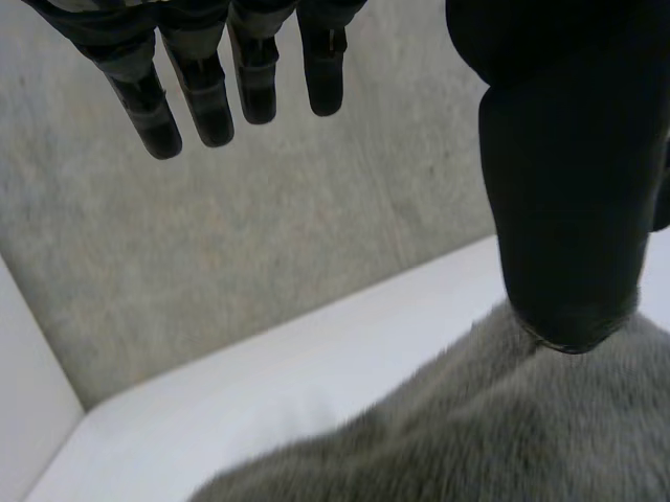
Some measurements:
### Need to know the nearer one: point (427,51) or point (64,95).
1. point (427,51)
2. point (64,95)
2

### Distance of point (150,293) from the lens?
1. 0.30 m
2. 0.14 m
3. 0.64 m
3

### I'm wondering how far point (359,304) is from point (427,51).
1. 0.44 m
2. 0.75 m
1

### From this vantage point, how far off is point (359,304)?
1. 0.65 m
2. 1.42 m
1

